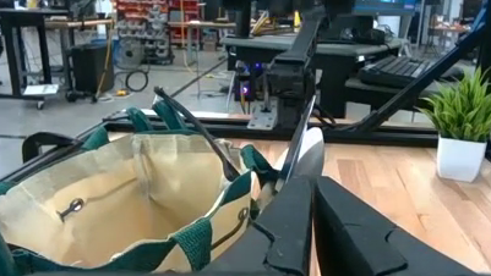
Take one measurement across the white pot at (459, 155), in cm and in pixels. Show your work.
Real size ≈ 5.3 cm
Edge pixels: (437, 157), (482, 162)
Size in pixels = √((482 - 437)² + (162 - 157)²) = 45 px
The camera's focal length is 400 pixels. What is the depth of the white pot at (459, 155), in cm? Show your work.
Depth = focal length × real size / size in pixels = 400 × 5.3 / 45 = 47.1 cm
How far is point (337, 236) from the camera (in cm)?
8.1
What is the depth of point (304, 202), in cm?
8.7
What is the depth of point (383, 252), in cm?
6.5
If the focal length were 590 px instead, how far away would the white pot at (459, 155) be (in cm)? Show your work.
Depth = focal length × real size / size in pixels = 590 × 5.3 / 45 = 69.5 cm
